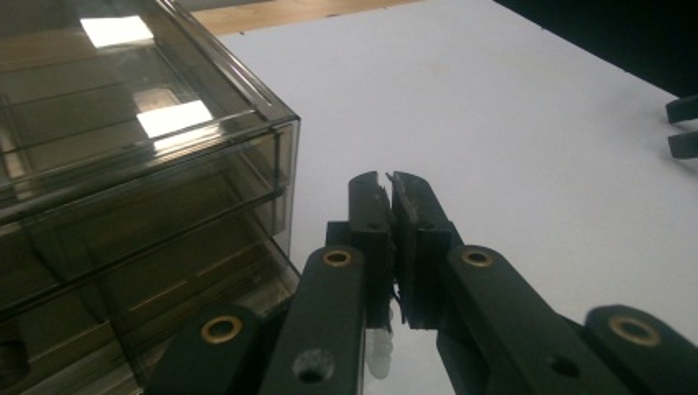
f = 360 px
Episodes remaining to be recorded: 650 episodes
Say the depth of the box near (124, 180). 9.8cm
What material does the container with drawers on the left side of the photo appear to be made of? It appears to be made of transparent, tinted plastic.
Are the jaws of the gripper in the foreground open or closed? The jaws of the gripper appear to be closed or very nearly closed.
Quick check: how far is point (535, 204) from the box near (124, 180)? 26.9cm
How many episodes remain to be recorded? 650 episodes
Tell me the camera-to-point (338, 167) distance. 26.4cm
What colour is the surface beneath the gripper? White or pale grey
